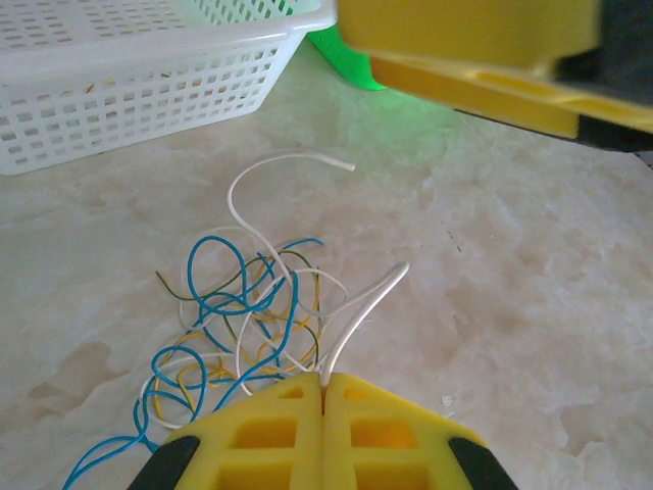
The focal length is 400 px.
Straight-line distance, the spot at pixel (562, 208) to the spot at pixel (182, 89), in inches?
Answer: 13.8 in
distance the spot at pixel (375, 314) and the spot at pixel (161, 185)
[inches]
Answer: 6.7 in
How far from the spot at pixel (459, 341) is the spot at pixel (216, 341), in inches?
Answer: 6.4 in
I'd like the distance from the camera to the spot at pixel (562, 208). [inches]
Answer: 15.0 in
I'd like the distance from the camera to the spot at pixel (216, 341). [inches]
Answer: 9.1 in
Distance of the spot at pixel (161, 185) from the lens, in inches?
Answer: 10.8 in
